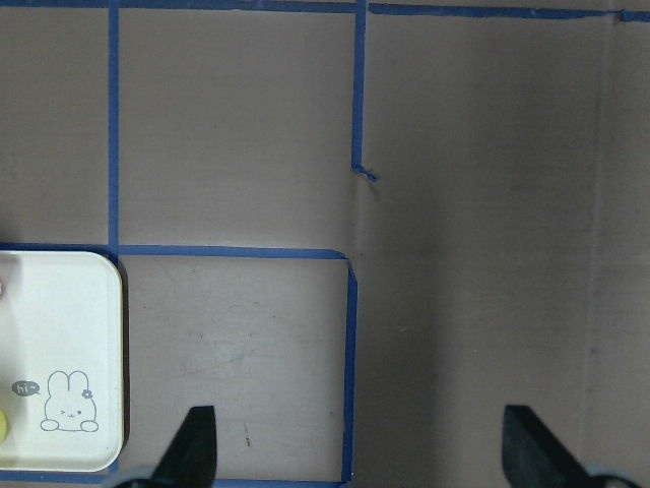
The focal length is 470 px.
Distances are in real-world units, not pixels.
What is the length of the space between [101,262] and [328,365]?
24.9cm

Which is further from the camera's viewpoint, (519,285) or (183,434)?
(519,285)

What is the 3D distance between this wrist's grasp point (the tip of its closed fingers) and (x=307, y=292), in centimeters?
31.6

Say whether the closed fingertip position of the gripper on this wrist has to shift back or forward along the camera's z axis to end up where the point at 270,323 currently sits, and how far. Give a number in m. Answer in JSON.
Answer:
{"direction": "forward", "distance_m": 0.316}

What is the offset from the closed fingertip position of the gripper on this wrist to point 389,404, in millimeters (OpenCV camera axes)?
(51, 104, 321)

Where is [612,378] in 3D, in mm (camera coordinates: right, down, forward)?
(291, 135, 480)

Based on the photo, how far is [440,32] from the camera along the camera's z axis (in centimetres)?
45.9

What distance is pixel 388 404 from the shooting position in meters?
0.481

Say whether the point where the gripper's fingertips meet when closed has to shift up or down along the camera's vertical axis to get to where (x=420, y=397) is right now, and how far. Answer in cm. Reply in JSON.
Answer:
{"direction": "down", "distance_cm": 9.6}

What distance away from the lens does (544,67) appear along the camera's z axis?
1.513ft

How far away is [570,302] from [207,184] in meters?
0.383

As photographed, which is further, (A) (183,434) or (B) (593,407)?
(B) (593,407)

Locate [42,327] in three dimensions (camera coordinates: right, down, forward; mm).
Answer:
(-288, 83, 475)

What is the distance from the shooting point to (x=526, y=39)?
460mm

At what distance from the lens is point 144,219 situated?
0.470 meters

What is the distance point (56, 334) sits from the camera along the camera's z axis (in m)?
0.475

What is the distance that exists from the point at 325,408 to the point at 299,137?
0.899 feet

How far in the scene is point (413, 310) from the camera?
1.559 feet

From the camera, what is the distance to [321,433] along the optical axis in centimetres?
48.3

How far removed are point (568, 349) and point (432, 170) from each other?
0.228 meters

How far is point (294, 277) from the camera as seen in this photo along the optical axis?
1.553 ft

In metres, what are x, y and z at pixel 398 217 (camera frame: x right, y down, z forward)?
(0.071, -0.029, 0.470)

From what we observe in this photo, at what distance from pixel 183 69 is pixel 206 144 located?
0.076m

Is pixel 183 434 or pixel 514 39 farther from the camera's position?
pixel 514 39

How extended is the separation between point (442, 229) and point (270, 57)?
23.9 centimetres
